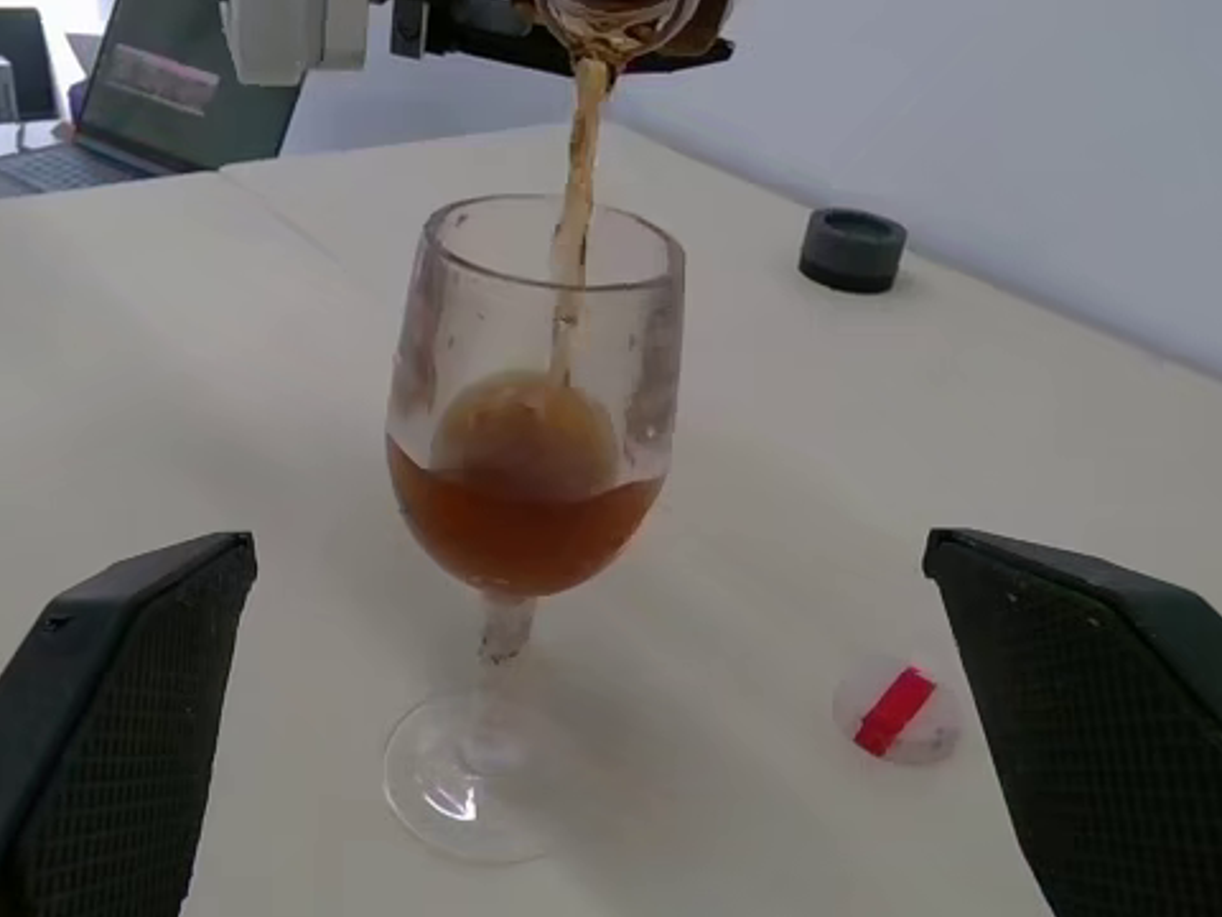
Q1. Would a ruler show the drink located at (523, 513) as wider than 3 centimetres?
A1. Yes.

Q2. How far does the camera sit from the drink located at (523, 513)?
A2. Somewhere near 22.8 centimetres.

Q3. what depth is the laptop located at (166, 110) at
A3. Its depth is about 114.6 centimetres.

